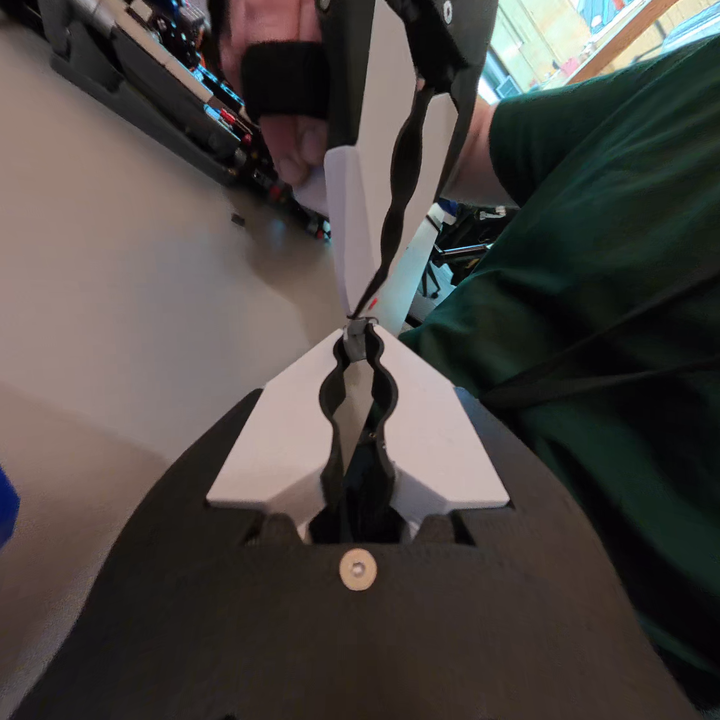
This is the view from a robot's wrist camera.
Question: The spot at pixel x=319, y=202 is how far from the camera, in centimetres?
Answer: 13.3 cm.

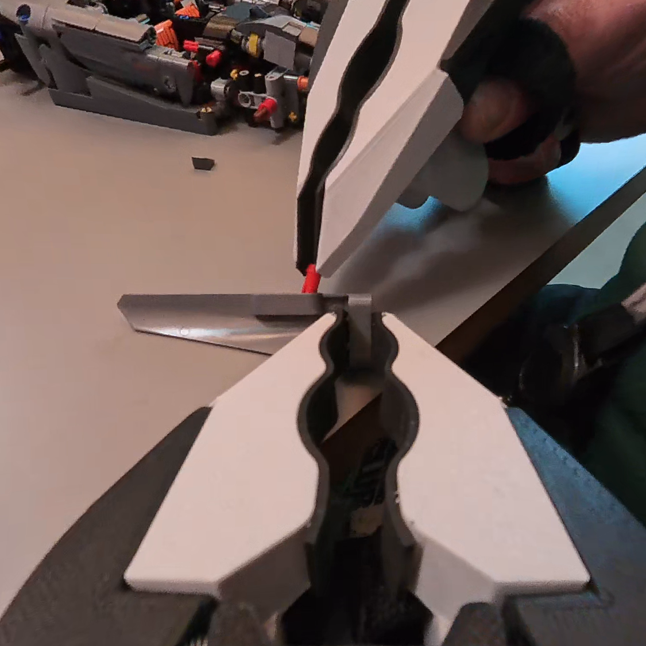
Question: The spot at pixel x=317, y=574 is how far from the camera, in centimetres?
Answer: 7.2 cm.

